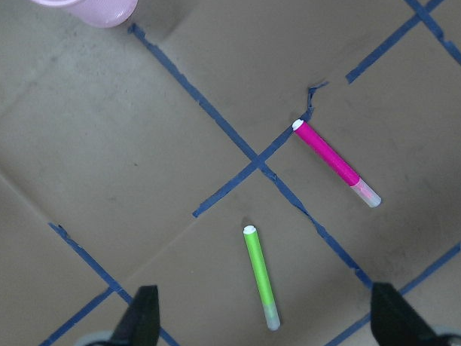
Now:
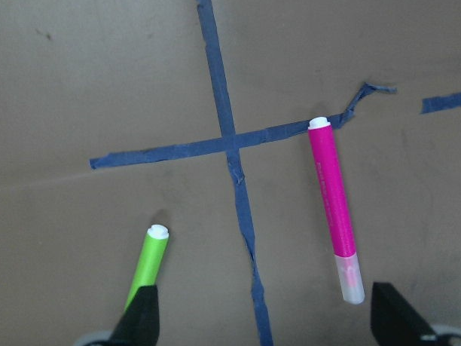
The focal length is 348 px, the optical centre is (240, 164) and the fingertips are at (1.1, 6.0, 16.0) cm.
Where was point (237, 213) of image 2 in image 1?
[284, 195]
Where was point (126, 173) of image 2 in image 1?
[214, 209]
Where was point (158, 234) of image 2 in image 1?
[250, 231]
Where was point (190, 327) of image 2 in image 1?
[297, 271]
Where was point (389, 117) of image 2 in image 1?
[333, 96]
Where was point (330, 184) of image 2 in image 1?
[322, 151]
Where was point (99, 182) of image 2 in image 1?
[203, 222]
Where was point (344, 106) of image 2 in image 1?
[305, 106]
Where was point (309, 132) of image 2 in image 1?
[295, 131]
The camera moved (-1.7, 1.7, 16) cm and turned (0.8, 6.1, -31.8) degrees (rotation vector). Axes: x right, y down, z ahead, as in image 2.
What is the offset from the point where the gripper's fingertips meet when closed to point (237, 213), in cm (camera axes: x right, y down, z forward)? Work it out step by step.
In image 1: (284, 195)
Lens distortion: small, but the shift is too small to rely on once the turn is undone
Depth ≈ 25.3 cm
Right of the camera = (x − centre x) × depth ÷ focal length = (237 − 240) × 25.3 ÷ 348 = -0.2 cm
Down from the camera = (y − centre y) × depth ÷ focal length = (213 − 164) × 25.3 ÷ 348 = 3.6 cm
Offset = (right, down, depth) − fingertips = (-0.2, 3.6, 25.3) − (1.1, 6.0, 16.0) = (-1.3, -2.4, 9.3) cm
Would the fingertips close on that exact spot? no
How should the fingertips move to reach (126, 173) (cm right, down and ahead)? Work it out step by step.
In image 1: (214, 209)
Lens distortion: small
Without the rotation = (214, 209) rotated by (-0.8, -6.1, 31.8) degrees = (156, 184)
Shift in x = 156 − 126 = 30 px
Pixels from centre = 156 − 240 = -84 px
Depth = (focal length × move right − pixels from centre × move ahead) ÷ shift = (348 × (-1.7) − (-84) × 16) ÷ 30 = (-591.6 − (-1344)) ÷ 30 = 752.4 ÷ 30 = 25.1 cm
Right of the camera = (x − centre x) × depth ÷ focal length = (126 − 240) × 25.1 ÷ 348 = -8.2 cm
Down from the camera = (y − centre y) × depth ÷ focal length = (173 − 164) × 25.1 ÷ 348 = 0.6 cm
Offset = (right, down, depth) − fingertips = (-8.2, 0.6, 25.1) − (1.1, 6.0, 16.0) = (-9.3, -5.4, 9.1) cm
Would the fingertips close on that exact spot? no
